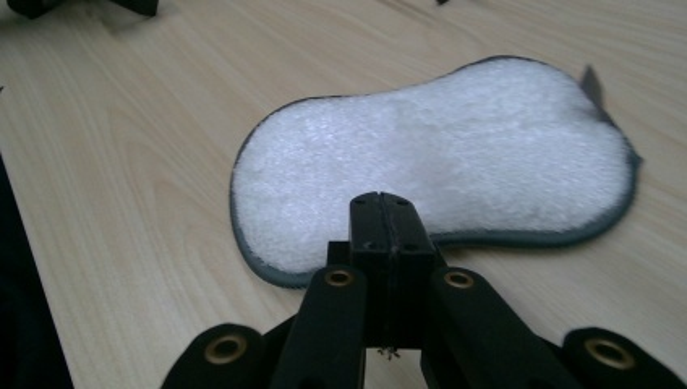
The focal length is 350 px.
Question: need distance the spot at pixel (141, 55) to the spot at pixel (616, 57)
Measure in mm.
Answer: 299 millimeters

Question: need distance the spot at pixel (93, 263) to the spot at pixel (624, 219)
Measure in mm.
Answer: 234 millimeters

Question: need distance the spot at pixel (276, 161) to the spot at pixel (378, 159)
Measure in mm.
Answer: 48 millimeters

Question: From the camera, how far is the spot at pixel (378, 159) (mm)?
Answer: 153 millimeters

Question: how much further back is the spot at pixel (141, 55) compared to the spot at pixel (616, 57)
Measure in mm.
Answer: 79 millimeters

